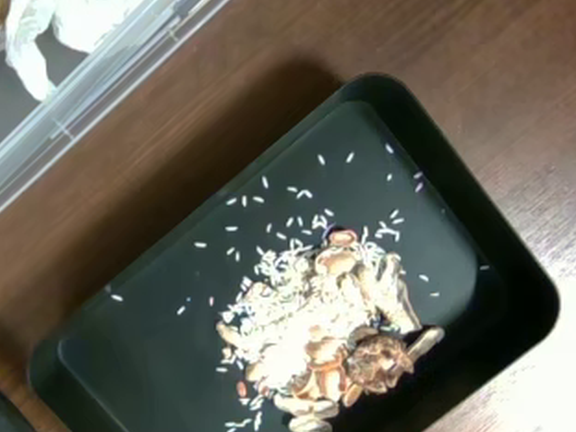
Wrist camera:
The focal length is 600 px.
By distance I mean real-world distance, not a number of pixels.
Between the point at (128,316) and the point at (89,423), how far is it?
About 0.072 metres.

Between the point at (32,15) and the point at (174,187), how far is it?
About 0.126 metres.

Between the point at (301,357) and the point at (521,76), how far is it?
About 0.218 metres.

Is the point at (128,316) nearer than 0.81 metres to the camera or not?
Yep.

